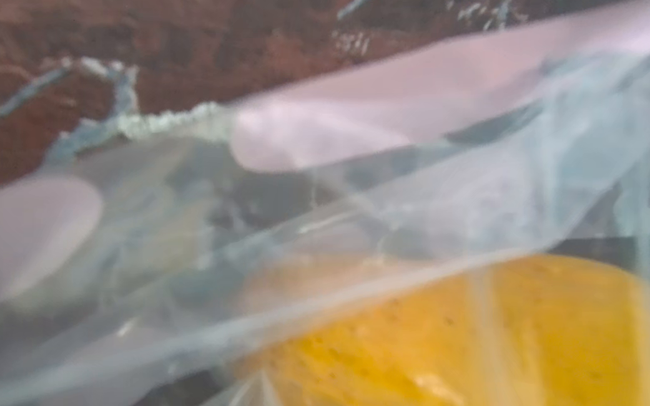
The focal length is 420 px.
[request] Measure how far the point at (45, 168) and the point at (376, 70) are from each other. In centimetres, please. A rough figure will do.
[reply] 6cm or so.
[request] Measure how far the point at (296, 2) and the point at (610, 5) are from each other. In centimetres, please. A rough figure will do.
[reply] 9cm or so.
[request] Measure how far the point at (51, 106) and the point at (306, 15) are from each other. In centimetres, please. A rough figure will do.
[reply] 5cm or so.
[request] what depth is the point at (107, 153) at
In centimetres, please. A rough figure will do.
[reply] Its depth is about 6cm.
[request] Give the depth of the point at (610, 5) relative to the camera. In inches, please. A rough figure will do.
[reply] It's roughly 5in from the lens.
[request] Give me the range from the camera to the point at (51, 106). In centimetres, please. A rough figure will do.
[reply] The camera is 6cm from the point at (51, 106).
